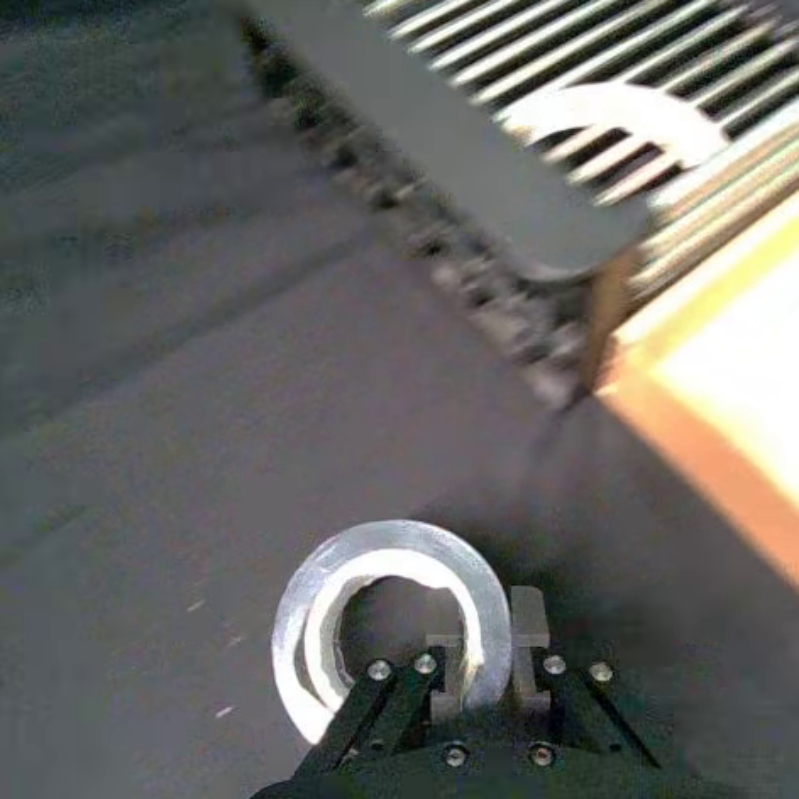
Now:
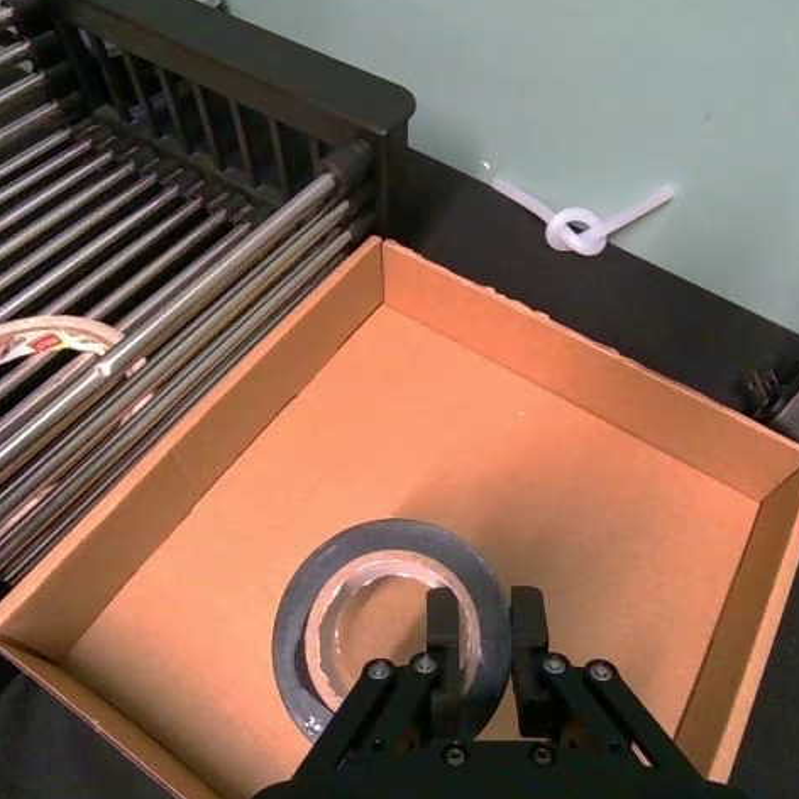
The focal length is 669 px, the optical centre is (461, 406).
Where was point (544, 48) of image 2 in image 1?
out of view
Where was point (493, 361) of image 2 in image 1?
out of view
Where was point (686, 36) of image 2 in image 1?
out of view
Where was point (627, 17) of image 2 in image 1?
out of view
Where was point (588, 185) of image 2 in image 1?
out of view
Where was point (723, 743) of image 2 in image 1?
out of view
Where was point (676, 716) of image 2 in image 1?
out of view
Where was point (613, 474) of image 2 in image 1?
out of view
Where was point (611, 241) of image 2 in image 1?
out of view
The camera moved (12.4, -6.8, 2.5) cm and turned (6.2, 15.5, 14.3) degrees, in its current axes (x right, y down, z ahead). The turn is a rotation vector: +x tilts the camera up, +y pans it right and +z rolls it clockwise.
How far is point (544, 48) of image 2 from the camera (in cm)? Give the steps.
Match in image 1: out of view, so can't triangulate
Depth by eye ≈ 29.7 cm
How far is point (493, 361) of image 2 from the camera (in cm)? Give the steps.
Match in image 1: out of view, so can't triangulate
Depth by eye ≈ 30.1 cm
